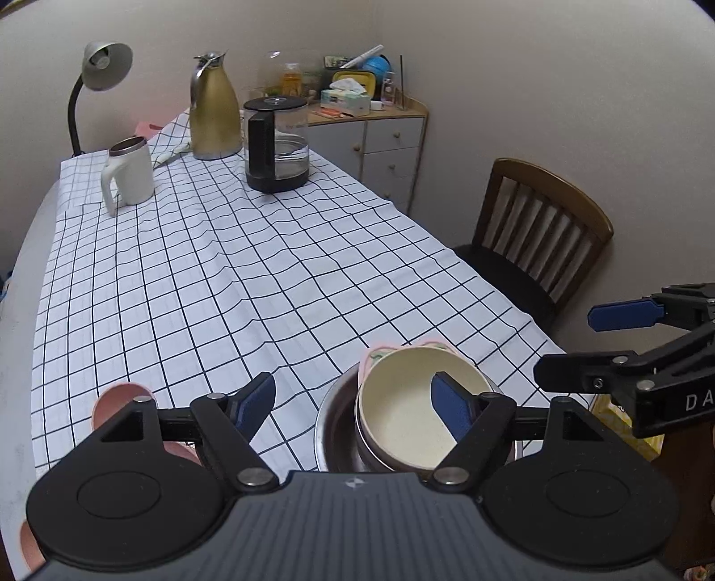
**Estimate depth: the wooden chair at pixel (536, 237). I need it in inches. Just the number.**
39.2

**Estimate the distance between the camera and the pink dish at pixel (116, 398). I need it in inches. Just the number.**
9.9

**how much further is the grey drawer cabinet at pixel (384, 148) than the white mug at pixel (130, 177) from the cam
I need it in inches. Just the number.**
24.9

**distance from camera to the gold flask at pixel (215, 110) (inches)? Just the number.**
27.0

